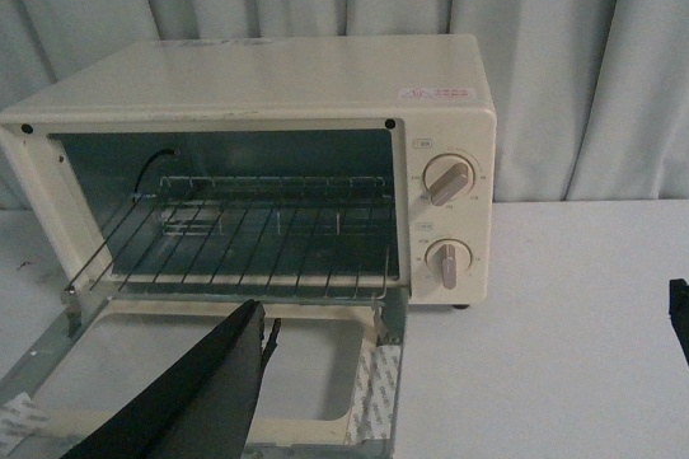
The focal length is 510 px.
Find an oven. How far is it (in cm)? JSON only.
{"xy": [306, 177], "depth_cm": 51.6}
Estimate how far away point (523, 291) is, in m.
0.453
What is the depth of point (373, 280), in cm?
39.8
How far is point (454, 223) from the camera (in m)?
0.353
